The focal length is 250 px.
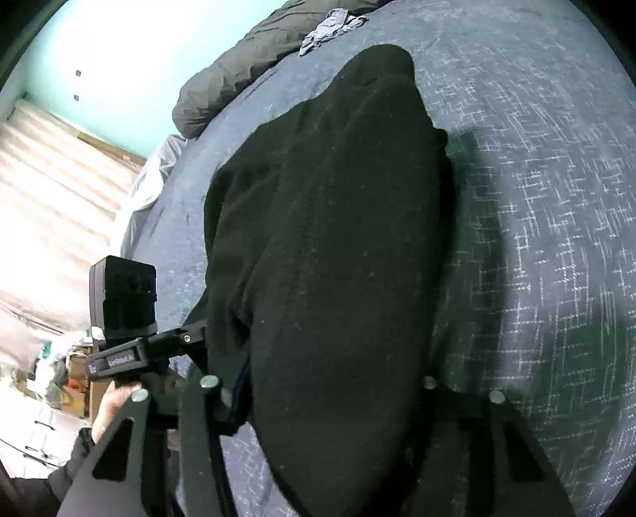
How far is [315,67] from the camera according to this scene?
0.382 meters

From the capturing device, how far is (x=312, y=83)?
1.107 ft

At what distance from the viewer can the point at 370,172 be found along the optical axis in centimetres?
7.3

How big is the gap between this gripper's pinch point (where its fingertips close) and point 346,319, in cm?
6.7

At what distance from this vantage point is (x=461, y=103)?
0.138 metres

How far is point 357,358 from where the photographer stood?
0.206 ft

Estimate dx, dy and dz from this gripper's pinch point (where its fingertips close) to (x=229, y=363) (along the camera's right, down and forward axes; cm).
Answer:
(-3.2, -0.5, -5.2)

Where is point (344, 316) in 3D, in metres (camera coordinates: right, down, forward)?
(0.007, 0.012, 0.067)

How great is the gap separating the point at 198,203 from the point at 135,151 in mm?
1859

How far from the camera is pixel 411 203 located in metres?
0.069

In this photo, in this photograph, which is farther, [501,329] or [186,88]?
[186,88]

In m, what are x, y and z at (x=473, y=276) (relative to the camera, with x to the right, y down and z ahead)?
(0.078, 0.002, 0.105)

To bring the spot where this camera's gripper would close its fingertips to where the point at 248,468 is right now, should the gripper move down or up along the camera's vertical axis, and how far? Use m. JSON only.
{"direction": "down", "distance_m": 0.117}

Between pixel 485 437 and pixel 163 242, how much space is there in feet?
2.288

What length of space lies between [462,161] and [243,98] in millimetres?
807

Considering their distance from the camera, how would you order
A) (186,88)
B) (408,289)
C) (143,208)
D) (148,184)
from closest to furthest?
(408,289) < (186,88) < (143,208) < (148,184)

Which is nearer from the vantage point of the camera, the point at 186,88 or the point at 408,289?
the point at 408,289

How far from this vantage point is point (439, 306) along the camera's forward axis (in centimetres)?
11.4

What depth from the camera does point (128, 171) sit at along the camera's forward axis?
1.446 metres

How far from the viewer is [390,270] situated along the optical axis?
6.7 cm

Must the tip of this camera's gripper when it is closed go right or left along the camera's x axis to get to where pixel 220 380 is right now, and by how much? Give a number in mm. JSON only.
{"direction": "left", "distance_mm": 32}

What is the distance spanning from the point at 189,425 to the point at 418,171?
0.100 meters

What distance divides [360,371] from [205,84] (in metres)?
1.120

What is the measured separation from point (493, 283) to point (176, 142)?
162.7cm

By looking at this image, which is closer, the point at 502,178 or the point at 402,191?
the point at 402,191

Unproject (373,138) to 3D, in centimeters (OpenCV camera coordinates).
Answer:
(1.9, -4.7, 7.5)

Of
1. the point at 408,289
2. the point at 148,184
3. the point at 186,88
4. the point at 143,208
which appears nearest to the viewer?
the point at 408,289
